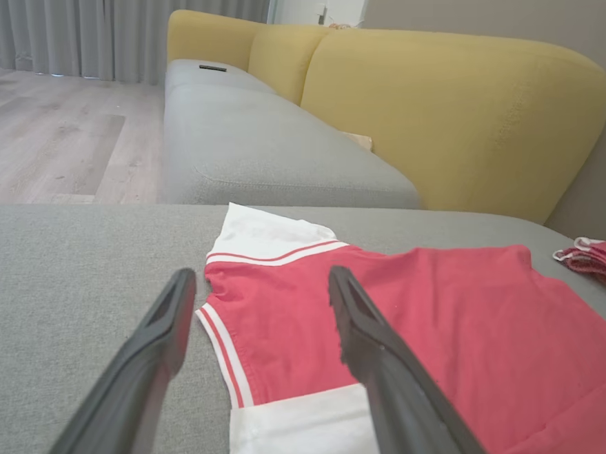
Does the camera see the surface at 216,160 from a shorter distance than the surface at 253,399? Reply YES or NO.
NO
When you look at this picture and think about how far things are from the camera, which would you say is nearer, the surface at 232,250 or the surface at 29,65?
The surface at 232,250
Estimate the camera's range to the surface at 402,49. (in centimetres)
103.9 cm
